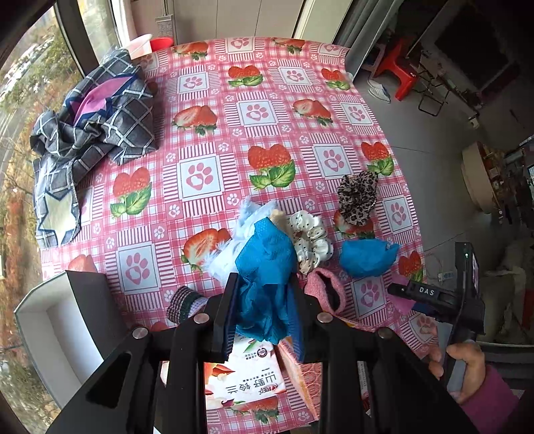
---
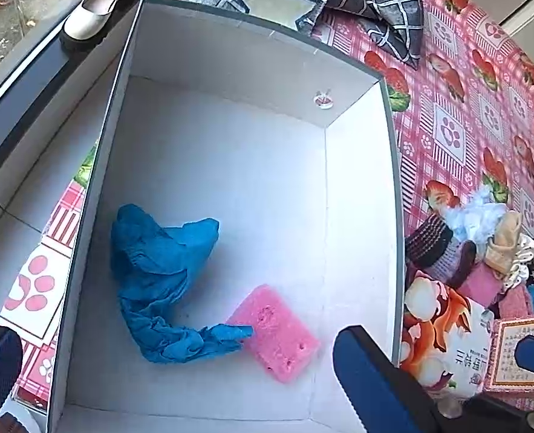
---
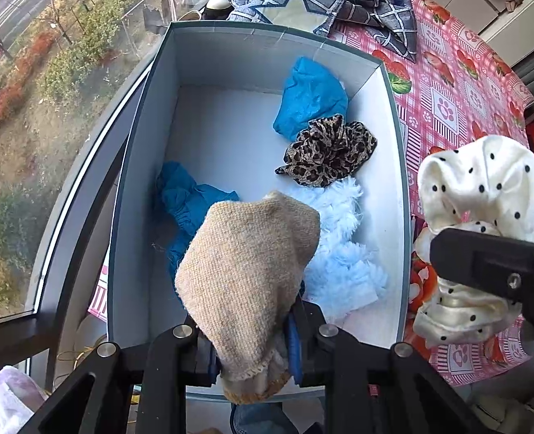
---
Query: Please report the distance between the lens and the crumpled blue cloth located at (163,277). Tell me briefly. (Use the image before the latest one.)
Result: 22.1 cm, roughly.
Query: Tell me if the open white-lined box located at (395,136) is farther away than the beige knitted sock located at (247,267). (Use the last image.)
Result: yes
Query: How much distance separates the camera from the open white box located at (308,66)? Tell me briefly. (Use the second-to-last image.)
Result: The depth is 29.1 cm.
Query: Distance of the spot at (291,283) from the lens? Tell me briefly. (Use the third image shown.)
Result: Looks like 9.0 cm.
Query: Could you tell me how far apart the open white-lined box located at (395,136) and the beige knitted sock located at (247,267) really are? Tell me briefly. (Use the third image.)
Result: Somewhere around 17.9 cm.
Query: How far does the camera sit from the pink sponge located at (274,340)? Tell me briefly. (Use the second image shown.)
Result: Maybe 26.7 cm.
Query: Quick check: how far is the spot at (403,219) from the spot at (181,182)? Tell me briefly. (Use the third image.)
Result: Somewhere around 18.2 cm.
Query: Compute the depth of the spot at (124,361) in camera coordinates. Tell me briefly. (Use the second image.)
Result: Depth: 23.4 cm.
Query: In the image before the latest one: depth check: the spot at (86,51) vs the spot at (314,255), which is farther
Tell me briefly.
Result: The more distant is the spot at (86,51).
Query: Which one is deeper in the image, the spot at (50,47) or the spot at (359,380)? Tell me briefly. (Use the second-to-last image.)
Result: That would be the spot at (50,47).
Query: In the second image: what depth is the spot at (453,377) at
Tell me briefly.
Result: That's 28.4 cm.
